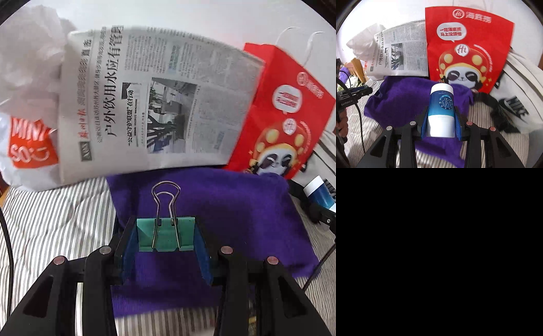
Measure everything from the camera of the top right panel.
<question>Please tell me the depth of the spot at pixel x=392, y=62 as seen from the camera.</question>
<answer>257 mm</answer>
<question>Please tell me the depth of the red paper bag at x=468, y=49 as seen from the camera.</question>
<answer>178 mm</answer>
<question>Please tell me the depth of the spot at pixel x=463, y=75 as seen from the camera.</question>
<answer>229 mm</answer>
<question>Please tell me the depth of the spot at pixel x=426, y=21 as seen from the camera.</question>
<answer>151 mm</answer>
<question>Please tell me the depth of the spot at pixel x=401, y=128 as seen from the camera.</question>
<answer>67 mm</answer>
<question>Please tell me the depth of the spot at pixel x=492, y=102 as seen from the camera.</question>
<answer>226 mm</answer>
